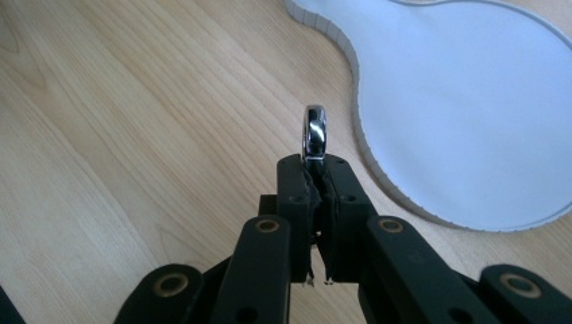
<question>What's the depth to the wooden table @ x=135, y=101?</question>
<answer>approximately 21.6 centimetres</answer>
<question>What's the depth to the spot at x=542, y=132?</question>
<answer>approximately 19.6 centimetres</answer>
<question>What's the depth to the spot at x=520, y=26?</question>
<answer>approximately 21.2 centimetres</answer>
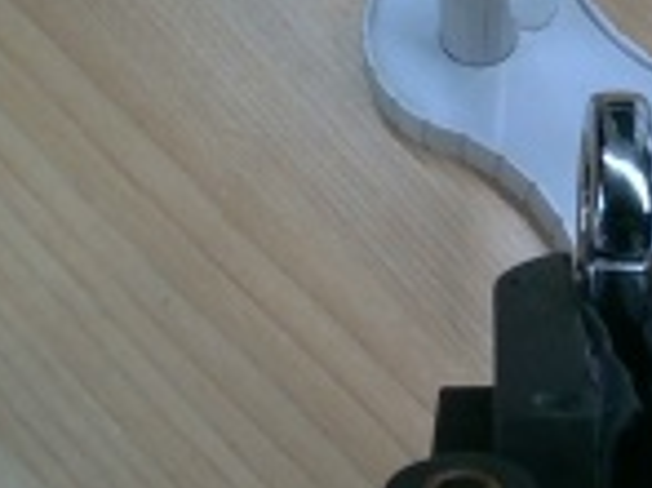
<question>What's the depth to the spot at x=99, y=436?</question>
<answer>approximately 24.1 centimetres</answer>
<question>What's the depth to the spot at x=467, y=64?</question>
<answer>approximately 23.9 centimetres</answer>
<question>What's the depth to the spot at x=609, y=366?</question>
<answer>approximately 9.3 centimetres</answer>
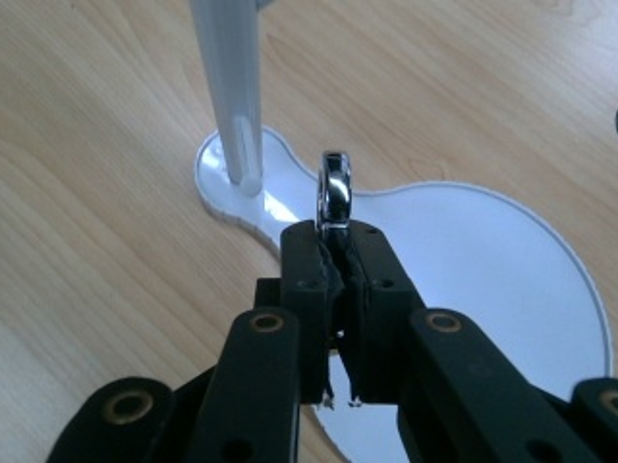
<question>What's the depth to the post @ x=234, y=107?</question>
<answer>approximately 15.9 centimetres</answer>
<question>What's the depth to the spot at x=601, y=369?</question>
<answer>approximately 22.6 centimetres</answer>
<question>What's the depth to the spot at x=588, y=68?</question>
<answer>approximately 28.9 centimetres</answer>
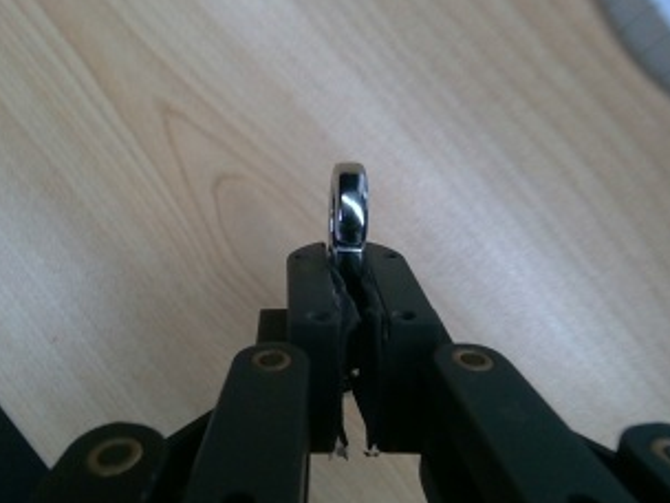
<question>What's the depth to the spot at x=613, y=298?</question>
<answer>approximately 15.9 centimetres</answer>
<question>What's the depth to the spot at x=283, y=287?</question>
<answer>approximately 15.1 centimetres</answer>
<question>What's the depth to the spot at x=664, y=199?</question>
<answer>approximately 16.2 centimetres</answer>
